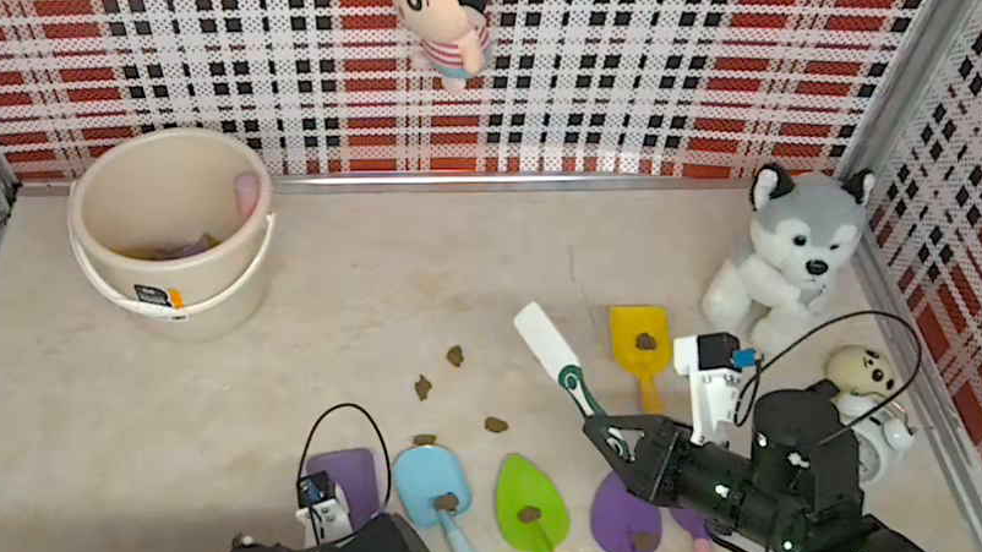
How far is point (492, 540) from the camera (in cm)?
91.9
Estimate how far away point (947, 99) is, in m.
1.076
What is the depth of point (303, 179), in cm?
130.9
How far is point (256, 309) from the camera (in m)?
1.089
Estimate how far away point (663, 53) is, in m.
1.141
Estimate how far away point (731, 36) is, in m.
1.112
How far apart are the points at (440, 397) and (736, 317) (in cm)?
36.5
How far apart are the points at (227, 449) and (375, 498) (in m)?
0.176
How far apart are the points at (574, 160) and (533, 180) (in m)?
0.067
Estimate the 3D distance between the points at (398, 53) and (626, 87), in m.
0.306
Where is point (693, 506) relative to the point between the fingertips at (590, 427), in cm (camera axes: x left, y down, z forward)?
-5.9, 4.4, -9.7
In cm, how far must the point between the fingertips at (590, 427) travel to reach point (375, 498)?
25.7
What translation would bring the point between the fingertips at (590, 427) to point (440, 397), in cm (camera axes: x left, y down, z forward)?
12.2, 0.7, 23.7
